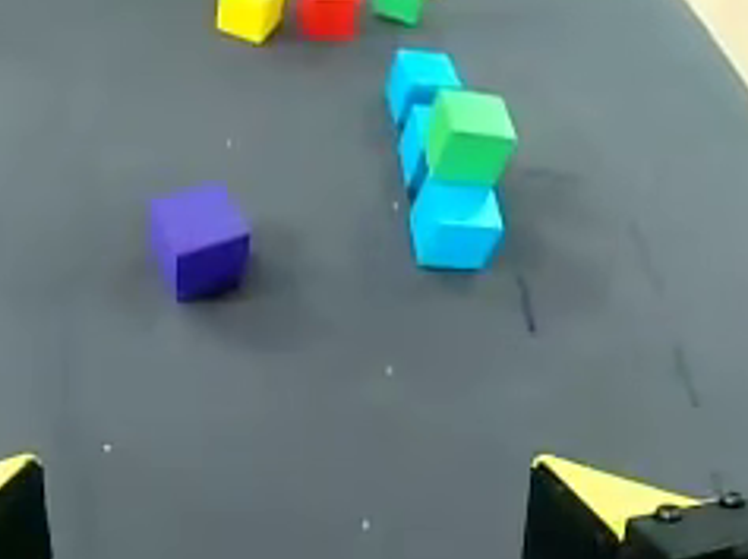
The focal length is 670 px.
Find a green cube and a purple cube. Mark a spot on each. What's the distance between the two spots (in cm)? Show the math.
Green cube: at (468, 146), depth ~ 27.0 cm
Purple cube: at (197, 225), depth ~ 24.7 cm
Gap in the image plane ~ 11.3 cm
Depth gap = 27.0 - 24.7 = 2.3 cm
Total distance = sqrt(gap in the image plane**2 + depth gap**2) = sqrt(11.3**2 + 2.3**2) = 11.5 cm
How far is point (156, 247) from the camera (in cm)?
26.0
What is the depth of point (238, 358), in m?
0.25
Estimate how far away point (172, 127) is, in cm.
32.1
